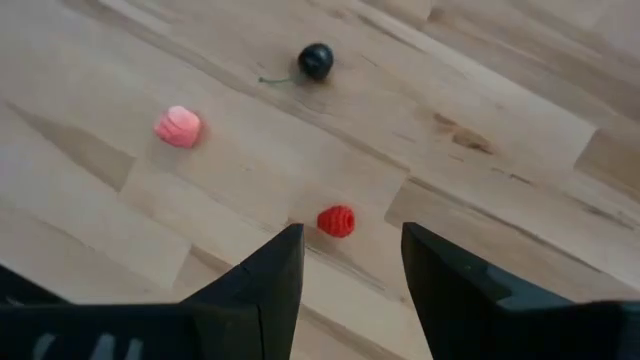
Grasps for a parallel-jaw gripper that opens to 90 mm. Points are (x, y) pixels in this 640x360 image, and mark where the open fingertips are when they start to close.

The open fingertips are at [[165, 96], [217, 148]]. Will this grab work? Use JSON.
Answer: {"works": true}

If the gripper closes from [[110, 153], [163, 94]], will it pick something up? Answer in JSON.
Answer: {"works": false, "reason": "misses"}

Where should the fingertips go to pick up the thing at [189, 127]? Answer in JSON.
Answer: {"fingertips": [[181, 160], [190, 95]]}

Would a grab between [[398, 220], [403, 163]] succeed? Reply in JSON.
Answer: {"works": false, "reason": "misses"}

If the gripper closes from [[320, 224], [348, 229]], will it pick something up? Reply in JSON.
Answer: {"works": false, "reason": "too_narrow"}

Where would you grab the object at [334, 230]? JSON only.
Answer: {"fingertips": [[335, 191], [335, 246]]}

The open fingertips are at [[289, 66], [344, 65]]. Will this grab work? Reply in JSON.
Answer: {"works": true}

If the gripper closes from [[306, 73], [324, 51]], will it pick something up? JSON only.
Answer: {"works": false, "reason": "too_narrow"}

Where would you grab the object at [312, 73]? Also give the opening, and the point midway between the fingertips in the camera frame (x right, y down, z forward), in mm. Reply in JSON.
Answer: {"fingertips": [[287, 76], [348, 54]], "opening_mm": 47, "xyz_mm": [-7, -83, 234]}

